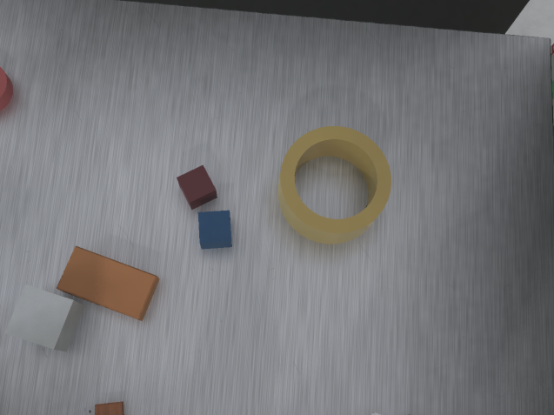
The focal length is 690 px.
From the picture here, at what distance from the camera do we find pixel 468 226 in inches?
26.56

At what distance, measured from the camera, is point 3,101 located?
674 millimetres

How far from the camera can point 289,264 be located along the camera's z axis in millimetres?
657

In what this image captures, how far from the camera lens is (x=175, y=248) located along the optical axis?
65.6 centimetres

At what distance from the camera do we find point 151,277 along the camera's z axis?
0.62m

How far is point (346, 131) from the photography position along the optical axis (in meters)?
0.64

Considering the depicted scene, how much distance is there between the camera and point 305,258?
659 mm

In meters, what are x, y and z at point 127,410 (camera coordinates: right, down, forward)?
(-0.133, 0.181, 0.618)

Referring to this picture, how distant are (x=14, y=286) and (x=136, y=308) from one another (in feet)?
0.39

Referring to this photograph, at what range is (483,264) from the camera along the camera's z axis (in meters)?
0.67

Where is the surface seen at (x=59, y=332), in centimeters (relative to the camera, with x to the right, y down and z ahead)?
(-18.4, 10.6, 58.9)

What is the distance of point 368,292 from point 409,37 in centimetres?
27.2

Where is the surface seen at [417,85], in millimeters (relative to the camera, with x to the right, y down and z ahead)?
(144, -125, 710)

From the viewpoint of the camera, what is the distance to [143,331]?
635 millimetres
